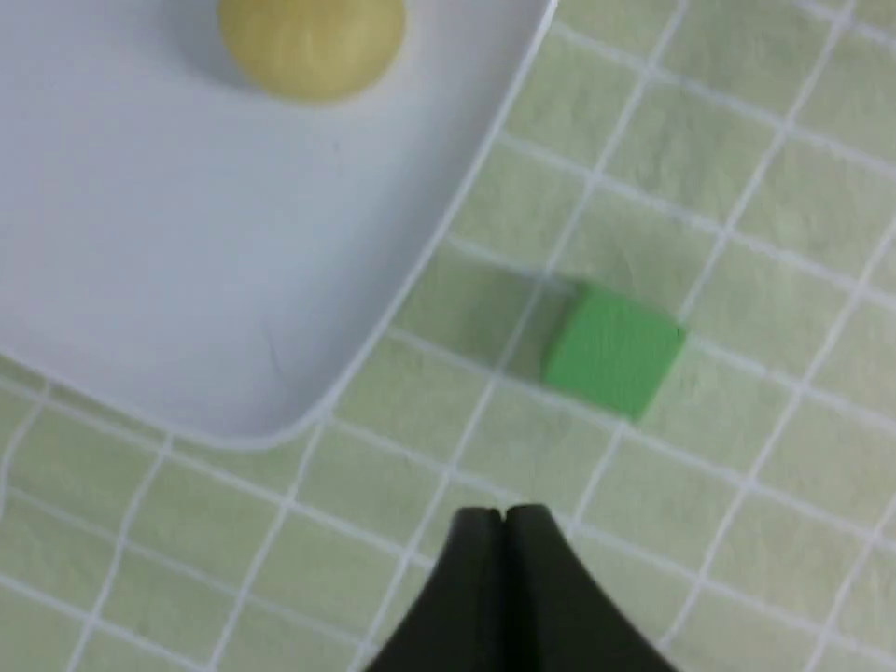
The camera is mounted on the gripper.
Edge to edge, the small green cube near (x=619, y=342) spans 35 millimetres.
